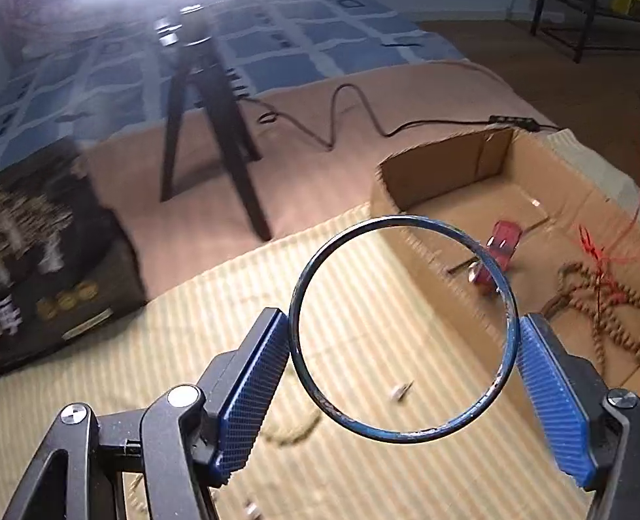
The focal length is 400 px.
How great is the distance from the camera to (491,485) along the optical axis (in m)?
0.211

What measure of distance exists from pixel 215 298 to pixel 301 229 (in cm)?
10.1

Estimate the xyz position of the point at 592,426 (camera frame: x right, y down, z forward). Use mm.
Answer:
(52, 36, 62)

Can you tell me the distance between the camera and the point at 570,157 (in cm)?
40.5

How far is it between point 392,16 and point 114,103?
2.043ft

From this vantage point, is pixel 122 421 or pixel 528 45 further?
pixel 528 45

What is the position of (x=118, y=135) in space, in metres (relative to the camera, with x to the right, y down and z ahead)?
(-0.281, -0.156, 0.481)

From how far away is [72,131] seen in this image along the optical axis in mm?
503

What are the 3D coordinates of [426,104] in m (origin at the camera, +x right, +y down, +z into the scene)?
(0.136, -0.205, 0.488)

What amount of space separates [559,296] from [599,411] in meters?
0.255

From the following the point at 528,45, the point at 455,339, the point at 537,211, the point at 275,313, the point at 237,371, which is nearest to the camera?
the point at 237,371

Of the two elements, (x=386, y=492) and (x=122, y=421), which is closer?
(x=122, y=421)

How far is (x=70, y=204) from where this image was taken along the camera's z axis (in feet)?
0.777

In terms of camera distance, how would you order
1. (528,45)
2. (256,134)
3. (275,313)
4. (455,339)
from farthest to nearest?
(528,45), (256,134), (455,339), (275,313)

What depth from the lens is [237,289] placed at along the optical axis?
1.040 feet

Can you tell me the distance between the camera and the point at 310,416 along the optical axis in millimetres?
251

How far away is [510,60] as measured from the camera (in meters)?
1.336

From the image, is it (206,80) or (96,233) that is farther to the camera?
(206,80)

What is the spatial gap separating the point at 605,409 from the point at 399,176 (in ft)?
0.935

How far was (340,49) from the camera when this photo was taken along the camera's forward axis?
0.641 m

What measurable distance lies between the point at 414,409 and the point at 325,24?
2.492ft

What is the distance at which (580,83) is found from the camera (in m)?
1.228

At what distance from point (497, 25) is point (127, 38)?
5.667 feet
